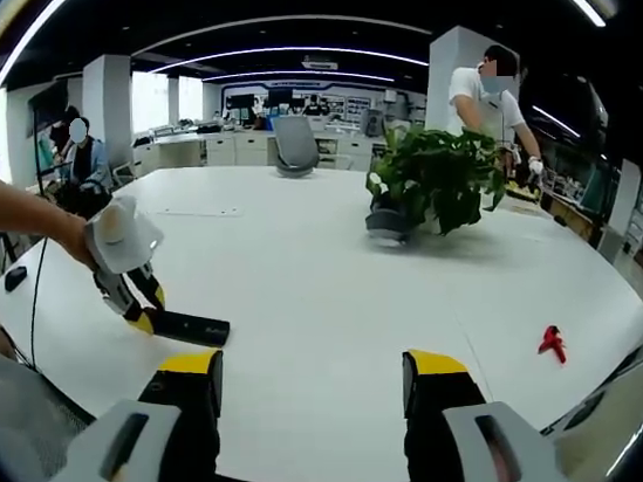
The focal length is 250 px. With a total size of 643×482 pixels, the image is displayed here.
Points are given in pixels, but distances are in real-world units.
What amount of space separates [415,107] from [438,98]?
2.79 metres

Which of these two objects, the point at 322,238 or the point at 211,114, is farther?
the point at 211,114

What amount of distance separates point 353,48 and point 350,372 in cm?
459.0

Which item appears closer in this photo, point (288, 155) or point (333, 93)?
point (288, 155)

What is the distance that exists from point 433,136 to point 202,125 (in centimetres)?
348.7

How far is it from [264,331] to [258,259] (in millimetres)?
183

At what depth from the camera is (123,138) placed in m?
2.92

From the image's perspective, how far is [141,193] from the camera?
2.636 ft

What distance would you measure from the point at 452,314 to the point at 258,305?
1.048 feet

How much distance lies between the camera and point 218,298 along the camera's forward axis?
14.41 inches

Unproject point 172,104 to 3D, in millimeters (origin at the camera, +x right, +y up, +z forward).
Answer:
(-3402, 3179, 4327)

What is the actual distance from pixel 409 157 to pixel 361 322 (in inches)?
15.11

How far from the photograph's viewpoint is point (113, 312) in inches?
11.49

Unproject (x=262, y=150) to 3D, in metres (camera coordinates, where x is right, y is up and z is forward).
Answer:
(-0.620, 0.973, 2.476)

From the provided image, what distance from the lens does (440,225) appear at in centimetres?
52.6

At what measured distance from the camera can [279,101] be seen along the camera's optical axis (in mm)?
4450

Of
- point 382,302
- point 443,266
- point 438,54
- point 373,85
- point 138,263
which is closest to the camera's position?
point 138,263

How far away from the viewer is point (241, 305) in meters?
0.36

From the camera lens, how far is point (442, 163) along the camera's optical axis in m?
0.48

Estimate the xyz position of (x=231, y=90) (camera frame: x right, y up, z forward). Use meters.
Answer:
(-2.148, 3.658, 4.910)

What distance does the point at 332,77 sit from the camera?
4.65 m

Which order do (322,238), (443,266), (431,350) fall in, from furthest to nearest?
(322,238)
(443,266)
(431,350)

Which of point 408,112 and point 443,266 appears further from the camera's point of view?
point 408,112
